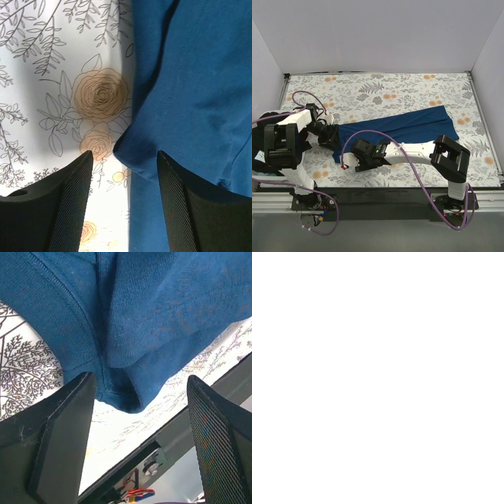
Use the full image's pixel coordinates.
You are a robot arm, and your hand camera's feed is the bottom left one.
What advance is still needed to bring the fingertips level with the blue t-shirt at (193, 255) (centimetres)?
4.6 centimetres

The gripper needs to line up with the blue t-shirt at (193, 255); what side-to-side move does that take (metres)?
right 0.027 metres

